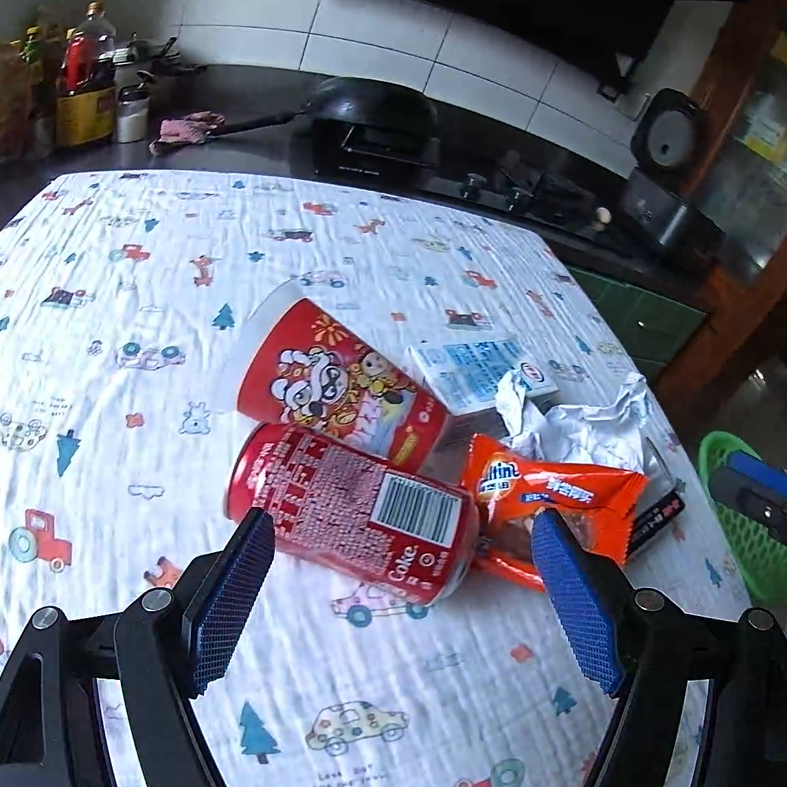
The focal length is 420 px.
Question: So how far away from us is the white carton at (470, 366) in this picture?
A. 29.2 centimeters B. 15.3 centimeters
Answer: A. 29.2 centimeters

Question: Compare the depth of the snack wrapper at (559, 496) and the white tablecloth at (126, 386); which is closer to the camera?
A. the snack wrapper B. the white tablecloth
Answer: A. the snack wrapper

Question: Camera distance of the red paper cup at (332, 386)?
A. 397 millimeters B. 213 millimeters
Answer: B. 213 millimeters

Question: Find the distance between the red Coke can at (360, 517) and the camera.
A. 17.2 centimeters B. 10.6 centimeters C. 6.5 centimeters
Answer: A. 17.2 centimeters

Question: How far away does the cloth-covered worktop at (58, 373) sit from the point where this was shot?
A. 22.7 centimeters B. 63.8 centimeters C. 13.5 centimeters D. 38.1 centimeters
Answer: A. 22.7 centimeters

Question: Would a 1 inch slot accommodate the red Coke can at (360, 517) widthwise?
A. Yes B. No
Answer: B. No

